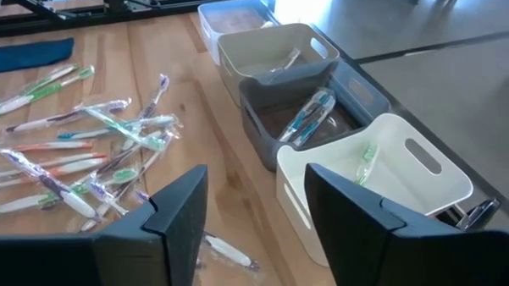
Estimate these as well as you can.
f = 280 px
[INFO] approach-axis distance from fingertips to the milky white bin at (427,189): 8.5 in
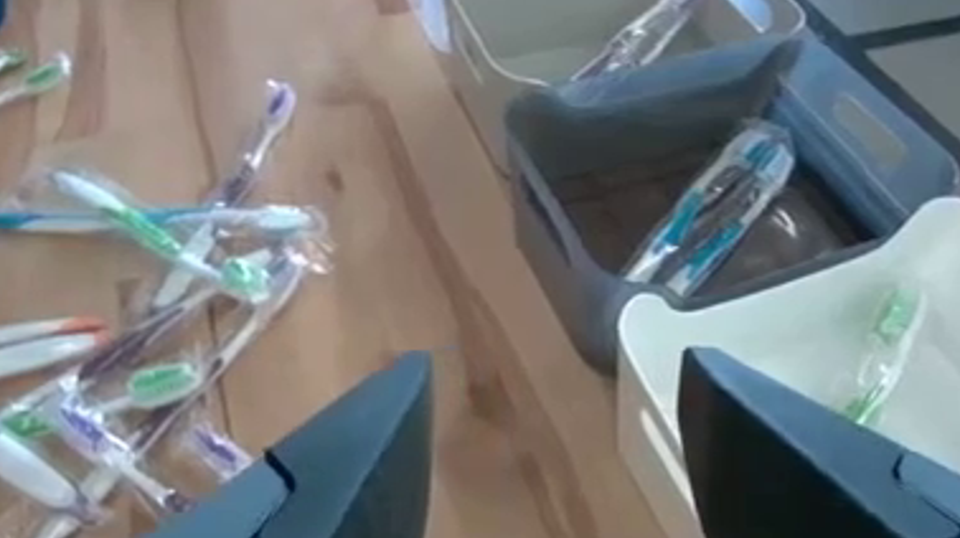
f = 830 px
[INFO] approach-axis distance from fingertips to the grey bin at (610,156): 14.7 in
